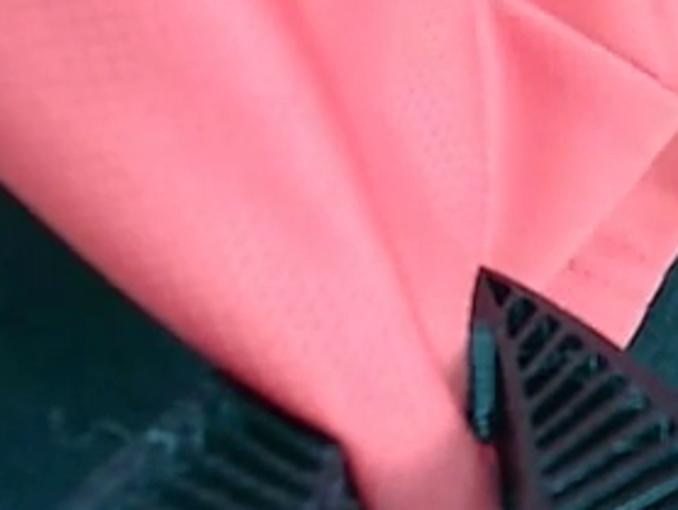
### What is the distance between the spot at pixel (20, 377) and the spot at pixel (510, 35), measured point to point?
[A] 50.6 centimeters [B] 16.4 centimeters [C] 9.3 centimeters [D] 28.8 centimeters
[C] 9.3 centimeters

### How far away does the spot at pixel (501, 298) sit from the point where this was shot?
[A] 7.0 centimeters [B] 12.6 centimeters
[B] 12.6 centimeters

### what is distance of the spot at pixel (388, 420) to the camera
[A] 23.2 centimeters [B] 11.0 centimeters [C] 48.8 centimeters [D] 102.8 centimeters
[B] 11.0 centimeters

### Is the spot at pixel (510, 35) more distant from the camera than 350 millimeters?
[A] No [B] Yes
[A] No

